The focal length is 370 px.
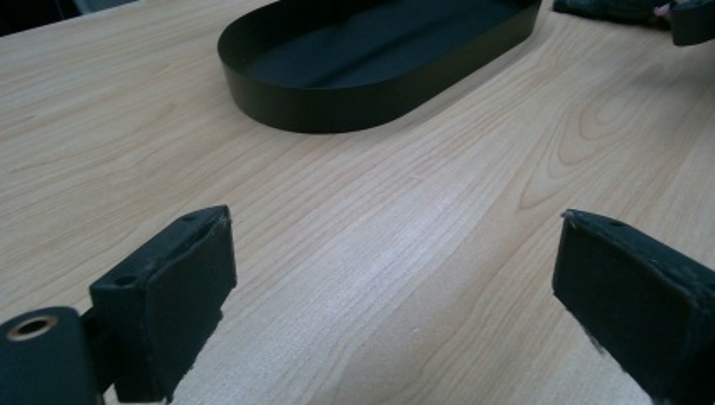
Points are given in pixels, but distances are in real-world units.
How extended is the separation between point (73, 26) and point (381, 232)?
0.40 metres

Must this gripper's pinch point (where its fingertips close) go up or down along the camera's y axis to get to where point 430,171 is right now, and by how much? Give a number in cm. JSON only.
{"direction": "up", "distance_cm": 2.5}

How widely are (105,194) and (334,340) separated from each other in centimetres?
14.9

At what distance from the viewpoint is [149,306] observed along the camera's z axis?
6.1 cm

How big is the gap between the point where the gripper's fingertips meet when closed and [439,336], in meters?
0.05

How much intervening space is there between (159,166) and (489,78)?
0.750 feet

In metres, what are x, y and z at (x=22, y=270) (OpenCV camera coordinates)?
(-0.149, 0.030, 0.161)

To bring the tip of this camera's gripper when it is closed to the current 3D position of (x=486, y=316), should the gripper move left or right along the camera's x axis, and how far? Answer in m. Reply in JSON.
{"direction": "right", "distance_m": 0.040}

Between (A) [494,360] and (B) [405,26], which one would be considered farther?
(B) [405,26]

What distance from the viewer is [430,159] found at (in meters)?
0.21

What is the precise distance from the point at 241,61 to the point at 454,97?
16.0 cm

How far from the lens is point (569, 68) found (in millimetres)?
273

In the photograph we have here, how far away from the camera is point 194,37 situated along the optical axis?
1.090 feet

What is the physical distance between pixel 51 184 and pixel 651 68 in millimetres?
403

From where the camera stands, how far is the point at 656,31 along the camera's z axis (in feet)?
1.02

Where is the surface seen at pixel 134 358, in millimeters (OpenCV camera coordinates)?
(-39, 27, 62)

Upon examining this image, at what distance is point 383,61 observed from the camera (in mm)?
284

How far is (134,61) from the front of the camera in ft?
0.99

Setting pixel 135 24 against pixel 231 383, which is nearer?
pixel 231 383

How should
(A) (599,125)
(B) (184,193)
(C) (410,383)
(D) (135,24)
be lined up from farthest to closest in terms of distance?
1. (D) (135,24)
2. (A) (599,125)
3. (B) (184,193)
4. (C) (410,383)

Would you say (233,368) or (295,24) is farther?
(295,24)

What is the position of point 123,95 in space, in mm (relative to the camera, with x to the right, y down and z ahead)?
(-170, -78, 265)

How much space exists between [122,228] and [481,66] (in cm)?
25.8

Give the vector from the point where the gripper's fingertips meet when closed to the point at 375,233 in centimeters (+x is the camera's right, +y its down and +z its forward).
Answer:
(-0.1, 0.7, 5.8)

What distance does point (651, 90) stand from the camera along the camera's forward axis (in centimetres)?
24.8

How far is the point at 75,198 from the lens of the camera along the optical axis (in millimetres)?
192

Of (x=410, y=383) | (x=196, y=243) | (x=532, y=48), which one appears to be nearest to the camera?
(x=196, y=243)
